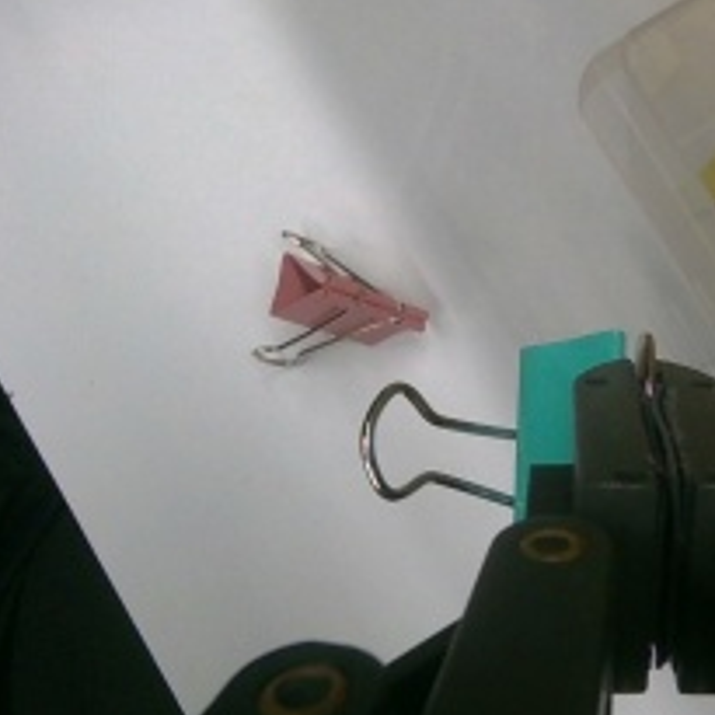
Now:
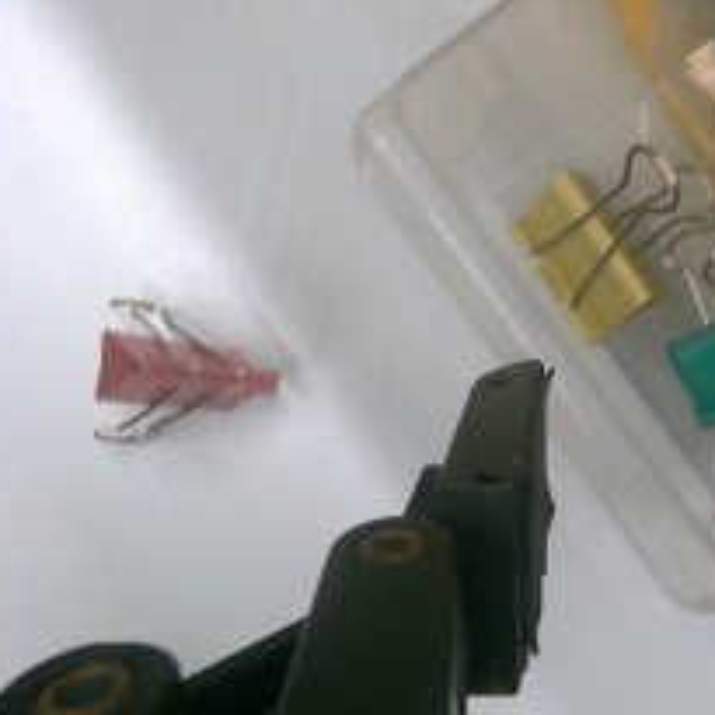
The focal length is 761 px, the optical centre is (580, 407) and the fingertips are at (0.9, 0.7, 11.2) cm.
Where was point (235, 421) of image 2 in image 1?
[377, 355]
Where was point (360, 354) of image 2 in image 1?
[500, 303]
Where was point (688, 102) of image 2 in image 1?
out of view
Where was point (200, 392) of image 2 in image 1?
[361, 319]
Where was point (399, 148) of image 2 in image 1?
[622, 87]
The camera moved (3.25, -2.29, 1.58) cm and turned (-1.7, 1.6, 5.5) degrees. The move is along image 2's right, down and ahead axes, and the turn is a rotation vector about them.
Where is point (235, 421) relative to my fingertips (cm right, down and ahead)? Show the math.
In image 1: (377, 355)
Lens distortion: small
With the camera's turn undone = (377, 355) rotated by (1.7, -1.6, -5.5) degrees = (348, 353)
Parallax in x = 348 - 235 = 113 px
Pixels from centre = 348 - 580 = -232 px
Depth = (focal length * move right - pixels from centre * move ahead) / parallax = (761 * 3.25 - (-232) * 1.58) / 113 = (2473.25 - (-366.56)) / 113 = 2839.81 / 113 = 25.1 cm
Right of the camera = (x - centre x) * depth / focal length = (235 - 580) * 25.1 / 761 = -11.4 cm
Down from the camera = (y - centre y) * depth / focal length = (421 - 407) * 25.1 / 761 = 0.5 cm
Offset = (right, down, depth) - fingertips = (-11.4, 0.5, 25.1) - (0.9, 0.7, 11.2) = (-12.3, -0.2, 13.9) cm
Between the fingers? no
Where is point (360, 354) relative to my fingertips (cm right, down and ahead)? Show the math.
In image 1: (500, 303)
Lens distortion: small
With the camera's turn undone = (500, 303) rotated by (1.7, -1.6, -5.5) degrees = (467, 289)
Parallax in x = 467 - 360 = 107 px
Pixels from centre = 467 - 580 = -113 px
Depth = (focal length * move right - pixels from centre * move ahead) / parallax = (761 * 3.25 - (-113) * 1.58) / 107 = (2473.25 - (-178.54)) / 107 = 2651.79 / 107 = 24.8 cm
Right of the camera = (x - centre x) * depth / focal length = (360 - 580) * 24.8 / 761 = -7.2 cm
Down from the camera = (y - centre y) * depth / focal length = (354 - 407) * 24.8 / 761 = -1.7 cm
Offset = (right, down, depth) - fingertips = (-7.2, -1.7, 24.8) - (0.9, 0.7, 11.2) = (-8.1, -2.4, 13.6) cm
Between the fingers? no
